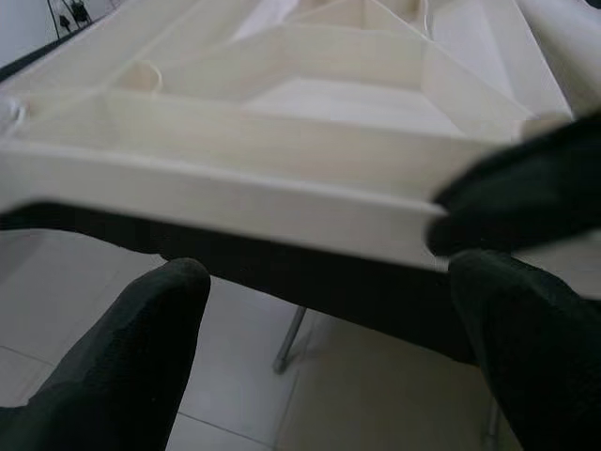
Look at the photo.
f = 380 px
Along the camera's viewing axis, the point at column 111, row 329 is 6.6 cm out.
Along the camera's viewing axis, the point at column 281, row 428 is 78.4 cm out.
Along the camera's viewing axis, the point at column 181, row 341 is 8.1 cm out.
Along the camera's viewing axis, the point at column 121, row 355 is 6.3 cm out.
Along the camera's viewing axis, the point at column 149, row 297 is 7.4 cm out.
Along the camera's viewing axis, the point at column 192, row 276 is 9.0 cm out.
